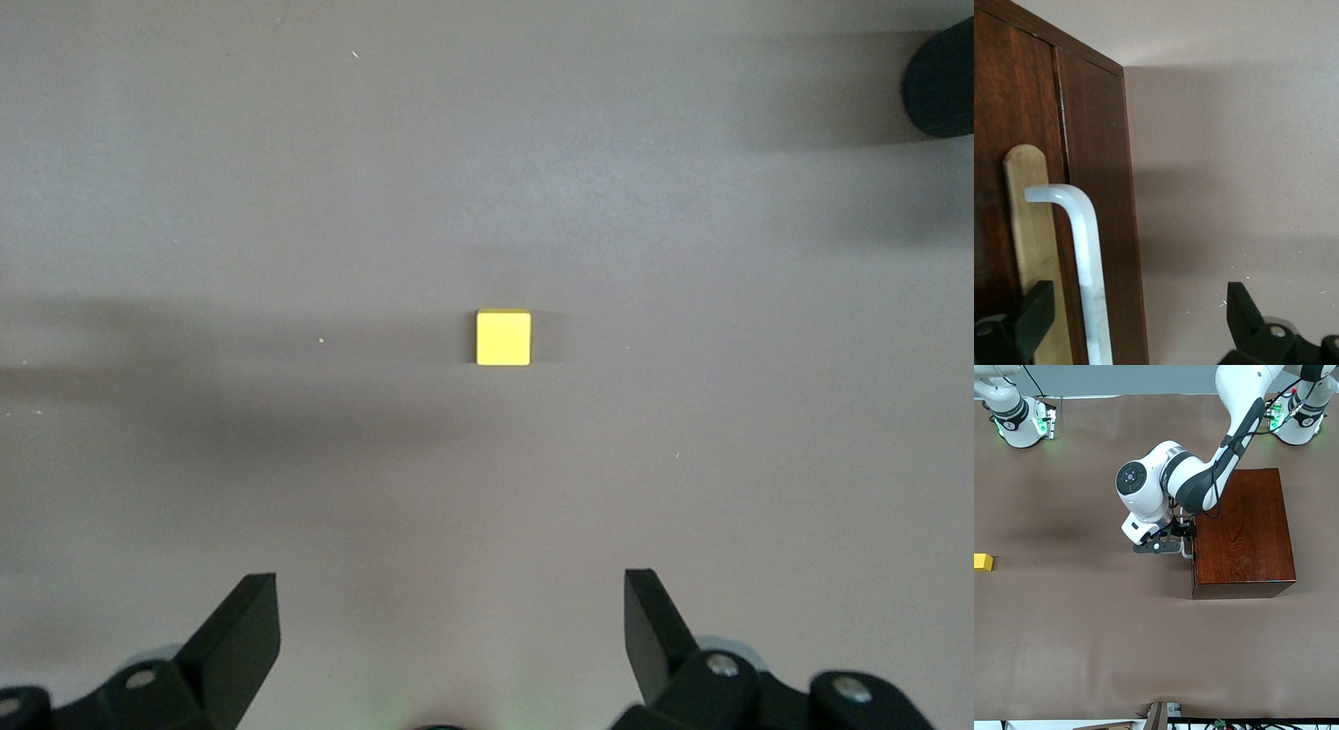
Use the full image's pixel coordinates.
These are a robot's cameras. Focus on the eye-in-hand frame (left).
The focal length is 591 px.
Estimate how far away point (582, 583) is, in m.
0.650
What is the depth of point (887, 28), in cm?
52.7
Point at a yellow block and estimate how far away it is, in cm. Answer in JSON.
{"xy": [503, 336], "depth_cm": 54.9}
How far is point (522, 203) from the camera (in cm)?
56.6
